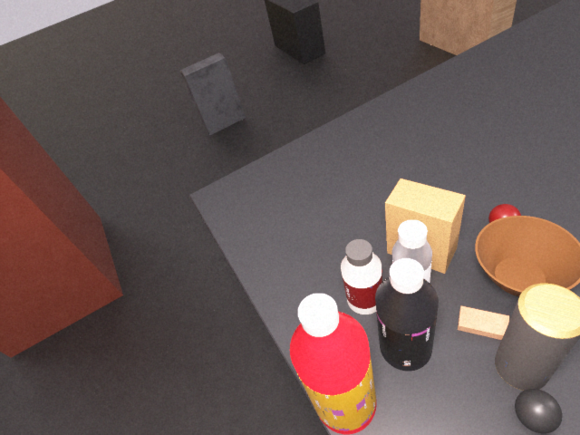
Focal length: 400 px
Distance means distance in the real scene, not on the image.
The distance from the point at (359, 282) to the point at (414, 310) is 10 centimeters.
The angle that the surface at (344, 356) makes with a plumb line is 27°.
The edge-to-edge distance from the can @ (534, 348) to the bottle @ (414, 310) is 7 centimeters.
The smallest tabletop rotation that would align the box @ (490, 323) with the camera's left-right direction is 21°.
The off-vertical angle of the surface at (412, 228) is 90°.
